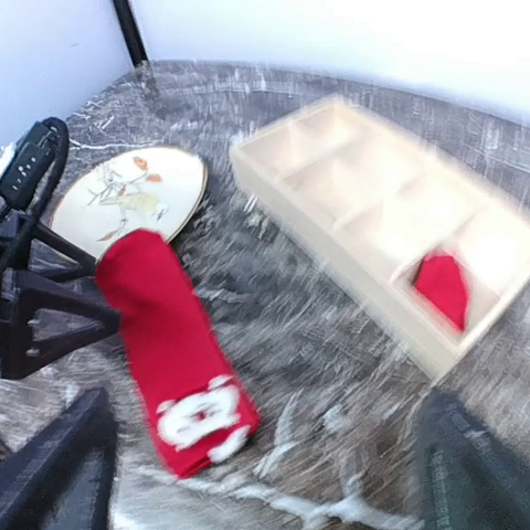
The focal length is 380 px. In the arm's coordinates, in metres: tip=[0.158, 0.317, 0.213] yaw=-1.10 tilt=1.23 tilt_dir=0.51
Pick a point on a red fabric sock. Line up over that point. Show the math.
Red fabric sock: pixel (200, 413)
Where the gripper would land: (291, 473)
Offset right in the picture ≈ -0.070 m
Offset up in the picture ≈ 0.046 m
Picture right, in the arm's axes = (cos(yaw), sin(yaw)) = (cos(-1.10), sin(-1.10)) = (0.454, -0.891)
Picture up, in the arm's axes = (-sin(yaw), cos(yaw)) = (0.891, 0.454)
Move = offset right * picture right + offset up * picture up = -0.070 * (0.454, -0.891) + 0.046 * (0.891, 0.454) = (0.009, 0.083) m
Goal = tip + move = (0.158, 0.317) + (0.009, 0.083) = (0.167, 0.400) m
Length of the move = sqrt(0.009^2 + 0.083^2) = 0.083 m
Lined up before the move (within 0.02 m)? 0.083 >= 0.02, so no
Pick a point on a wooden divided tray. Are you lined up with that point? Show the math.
Wooden divided tray: pixel (372, 199)
Where the gripper would land: (291, 473)
Offset right in the picture ≈ 0.089 m
Offset up in the picture ≈ 0.241 m
Picture right, in the arm's axes = (cos(yaw), sin(yaw)) = (cos(-1.10), sin(-1.10)) = (0.454, -0.891)
Picture up, in the arm's axes = (-sin(yaw), cos(yaw)) = (0.891, 0.454)
Move = offset right * picture right + offset up * picture up = 0.089 * (0.454, -0.891) + 0.241 * (0.891, 0.454) = (0.255, 0.030) m
Goal = tip + move = (0.158, 0.317) + (0.255, 0.030) = (0.413, 0.347) m
Length of the move = sqrt(0.255^2 + 0.030^2) = 0.257 m
Lined up (within 0.02 m)? 0.257 >= 0.02, so no
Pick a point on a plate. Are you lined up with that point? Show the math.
Plate: pixel (149, 188)
Where the gripper would land: (291, 473)
Offset right in the picture ≈ -0.157 m
Offset up in the picture ≈ 0.303 m
Picture right, in the arm's axes = (cos(yaw), sin(yaw)) = (cos(-1.10), sin(-1.10)) = (0.454, -0.891)
Picture up, in the arm's axes = (-sin(yaw), cos(yaw)) = (0.891, 0.454)
Move = offset right * picture right + offset up * picture up = -0.157 * (0.454, -0.891) + 0.303 * (0.891, 0.454) = (0.199, 0.277) m
Goal = tip + move = (0.158, 0.317) + (0.199, 0.277) = (0.357, 0.594) m
Length of the move = sqrt(0.199^2 + 0.277^2) = 0.341 m
Lined up (within 0.02 m)? 0.341 >= 0.02, so no
